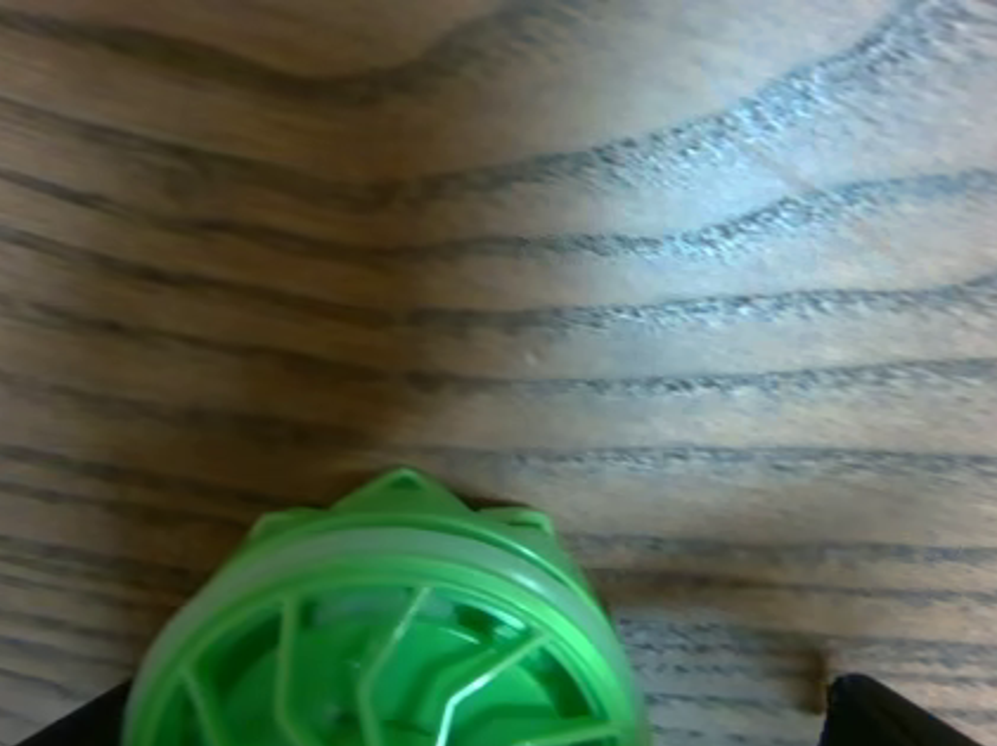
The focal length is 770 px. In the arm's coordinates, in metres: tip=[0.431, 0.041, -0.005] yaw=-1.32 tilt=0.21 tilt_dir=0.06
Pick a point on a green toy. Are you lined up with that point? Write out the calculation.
Green toy: at (387, 702)
Spot straight below the gripper: (508, 700)
Offset right in the picture ≈ -0.012 m
Offset up in the picture ≈ 0.013 m
Picture right, in the arm's axes = (cos(yaw), sin(yaw)) = (cos(-1.32), sin(-1.32)) = (0.248, -0.969)
Picture up, in the arm's axes = (-sin(yaw), cos(yaw)) = (0.969, 0.248)
Move = offset right * picture right + offset up * picture up = -0.012 * (0.248, -0.969) + 0.013 * (0.969, 0.248) = (0.010, 0.015) m
New position = tip + move = (0.431, 0.041) + (0.010, 0.015) = (0.441, 0.056) m
Distance to move = sqrt(0.010^2 + 0.015^2) = 0.018 m
Lined up (within 0.02 m)? 0.018 < 0.02, so yes
